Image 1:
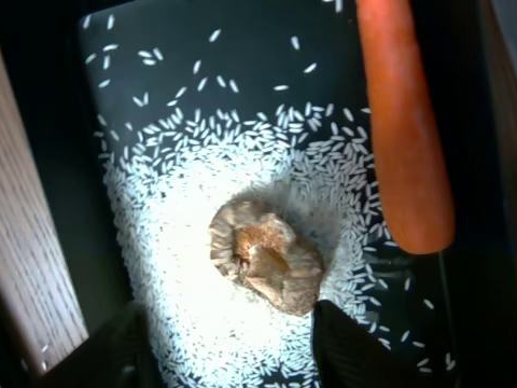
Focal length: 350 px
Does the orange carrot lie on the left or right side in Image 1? right
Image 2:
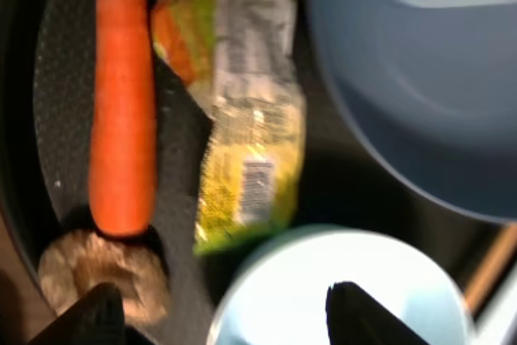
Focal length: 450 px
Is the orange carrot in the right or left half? left
